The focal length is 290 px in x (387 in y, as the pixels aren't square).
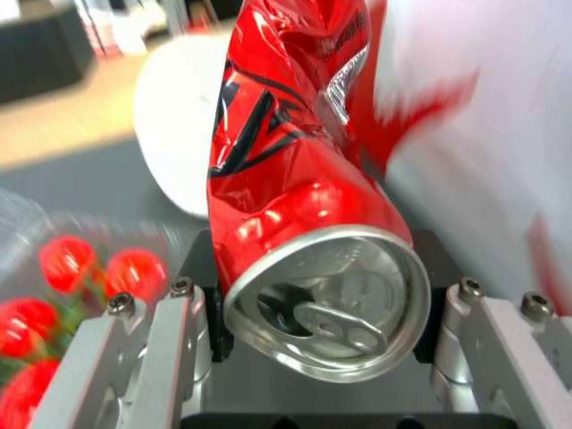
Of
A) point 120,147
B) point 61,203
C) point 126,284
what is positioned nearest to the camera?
point 126,284

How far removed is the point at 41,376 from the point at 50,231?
12.5cm

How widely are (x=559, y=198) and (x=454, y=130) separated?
0.148 feet

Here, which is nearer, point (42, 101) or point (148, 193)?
point (148, 193)

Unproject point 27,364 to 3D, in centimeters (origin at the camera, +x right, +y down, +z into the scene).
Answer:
(-13.0, 5.6, 14.3)

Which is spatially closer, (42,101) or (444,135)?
(444,135)

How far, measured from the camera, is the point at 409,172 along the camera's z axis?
17.8 centimetres

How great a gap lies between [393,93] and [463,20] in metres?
0.06

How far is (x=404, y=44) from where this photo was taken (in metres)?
0.15

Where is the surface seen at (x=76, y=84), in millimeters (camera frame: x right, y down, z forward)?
(-316, -147, 425)

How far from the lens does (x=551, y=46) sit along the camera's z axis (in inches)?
3.56

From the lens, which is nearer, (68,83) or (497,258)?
(497,258)

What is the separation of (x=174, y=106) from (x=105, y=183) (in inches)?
5.06

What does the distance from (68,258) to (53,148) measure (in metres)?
0.20

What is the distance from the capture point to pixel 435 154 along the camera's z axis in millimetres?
152

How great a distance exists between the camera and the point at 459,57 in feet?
0.40

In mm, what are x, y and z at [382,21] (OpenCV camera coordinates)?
(52, -81, 160)

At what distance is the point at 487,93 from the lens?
0.375ft

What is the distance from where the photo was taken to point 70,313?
163 millimetres

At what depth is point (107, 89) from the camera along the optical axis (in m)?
0.40

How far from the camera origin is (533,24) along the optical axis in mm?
93

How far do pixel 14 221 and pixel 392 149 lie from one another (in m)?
0.30

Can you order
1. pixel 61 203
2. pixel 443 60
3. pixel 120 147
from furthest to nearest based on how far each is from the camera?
1. pixel 120 147
2. pixel 61 203
3. pixel 443 60
